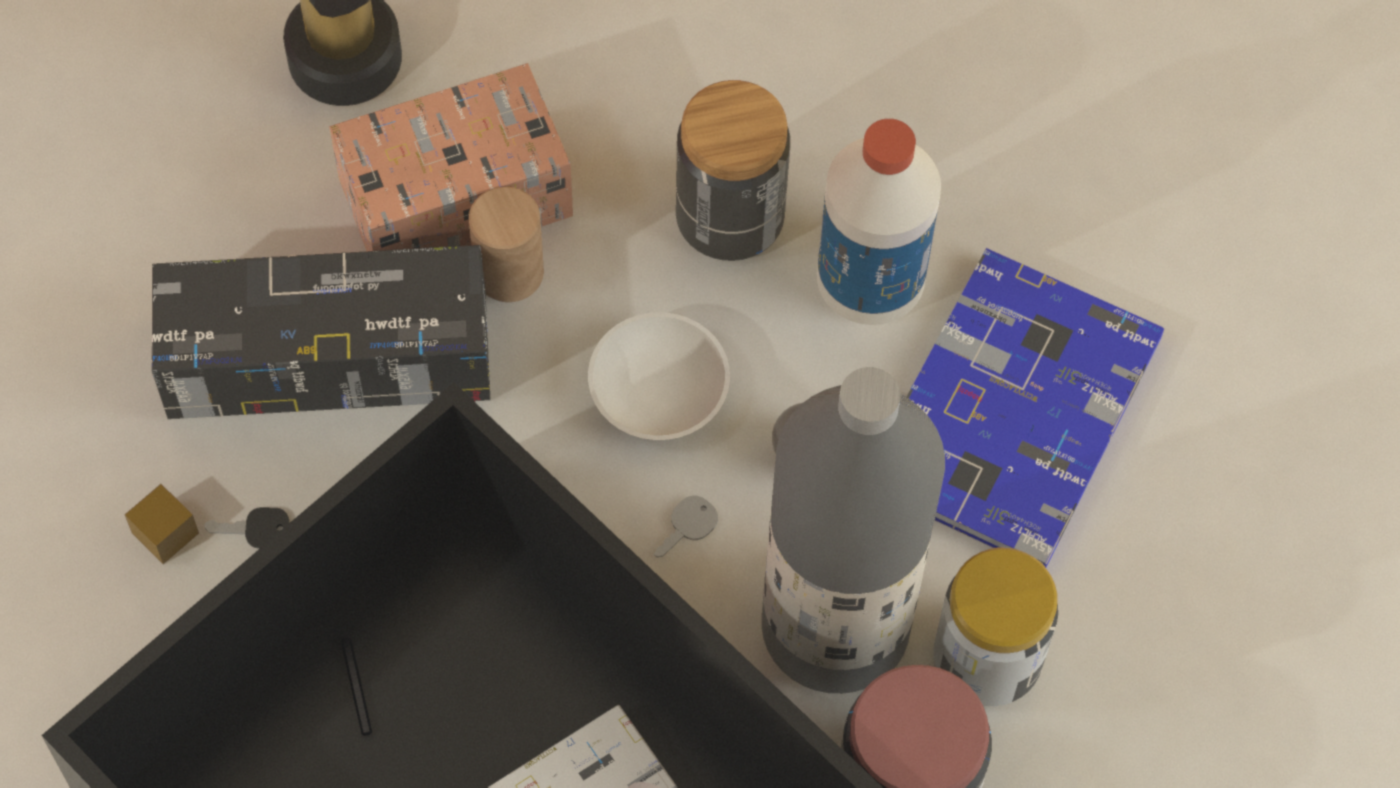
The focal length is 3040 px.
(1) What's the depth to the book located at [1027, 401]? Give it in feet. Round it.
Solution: Roughly 6 feet from the viewpoint.
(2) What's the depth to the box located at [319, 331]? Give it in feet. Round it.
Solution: Roughly 6 feet from the viewpoint.
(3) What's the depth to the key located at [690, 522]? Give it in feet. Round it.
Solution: Roughly 6 feet from the viewpoint.
